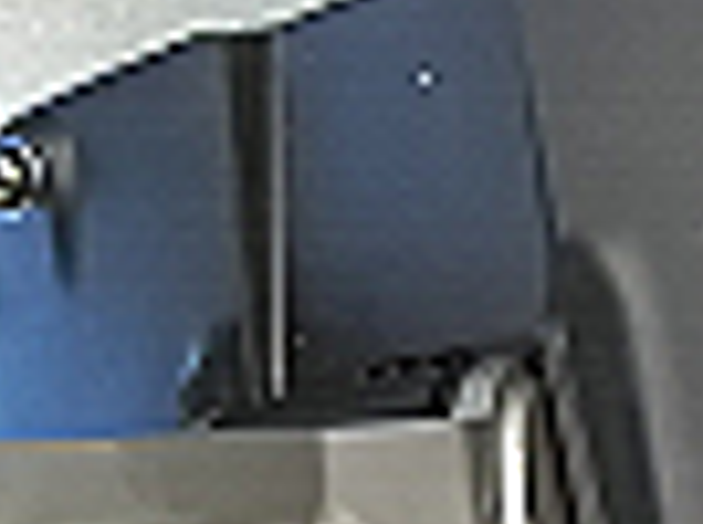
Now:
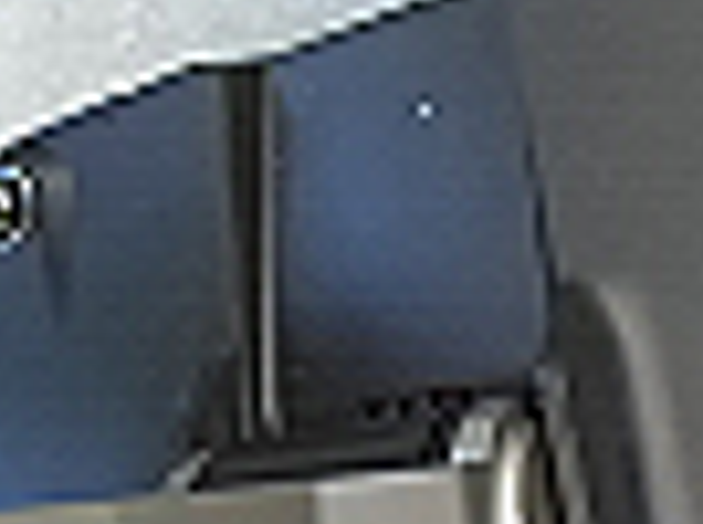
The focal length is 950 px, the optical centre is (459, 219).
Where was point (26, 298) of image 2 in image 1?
[34, 267]
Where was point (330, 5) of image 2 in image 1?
out of view
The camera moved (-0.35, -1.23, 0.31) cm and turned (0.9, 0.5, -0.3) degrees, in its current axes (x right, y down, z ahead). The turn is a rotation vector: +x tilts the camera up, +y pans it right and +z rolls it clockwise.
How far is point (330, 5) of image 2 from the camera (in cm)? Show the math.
Same point in image 1: out of view, so can't triangulate
Depth ≈ 83.8 cm
